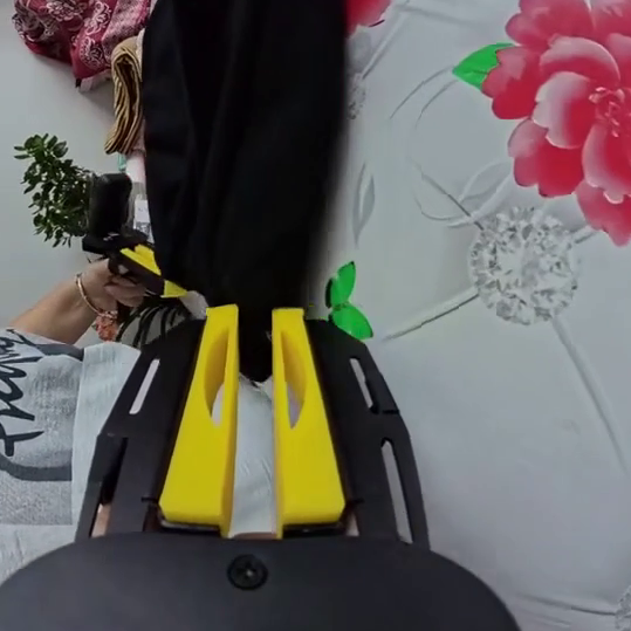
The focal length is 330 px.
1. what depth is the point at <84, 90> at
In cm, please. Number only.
88.0
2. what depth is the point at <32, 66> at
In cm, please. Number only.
72.5
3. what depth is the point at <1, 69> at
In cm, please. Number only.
65.0
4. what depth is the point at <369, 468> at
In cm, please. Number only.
7.0
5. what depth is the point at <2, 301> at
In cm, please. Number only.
93.6
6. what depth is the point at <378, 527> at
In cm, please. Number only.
6.0
